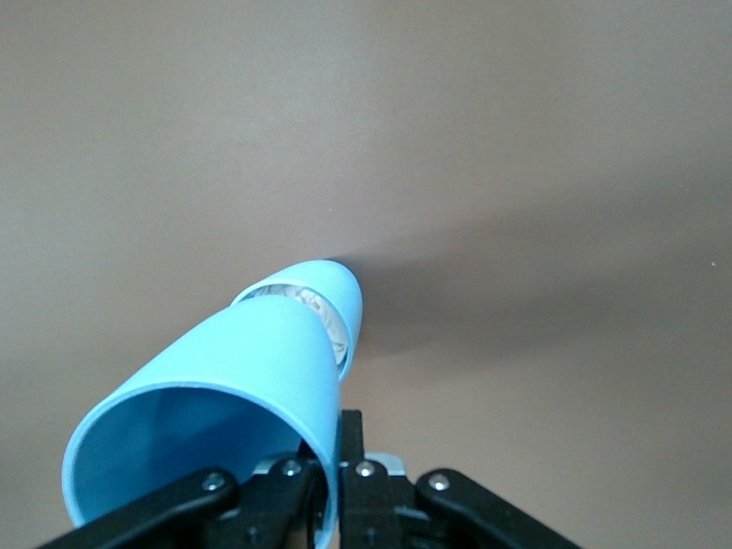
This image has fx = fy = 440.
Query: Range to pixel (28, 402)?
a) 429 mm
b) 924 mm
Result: a
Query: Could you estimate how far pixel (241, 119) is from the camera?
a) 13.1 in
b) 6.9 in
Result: a
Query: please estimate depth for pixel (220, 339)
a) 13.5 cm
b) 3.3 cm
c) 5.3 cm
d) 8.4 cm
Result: a
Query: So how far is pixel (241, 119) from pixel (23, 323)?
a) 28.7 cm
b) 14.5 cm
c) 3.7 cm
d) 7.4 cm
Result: a
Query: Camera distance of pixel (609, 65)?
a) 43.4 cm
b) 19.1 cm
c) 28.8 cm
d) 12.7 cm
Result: c
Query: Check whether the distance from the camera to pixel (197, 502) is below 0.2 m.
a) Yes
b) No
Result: a
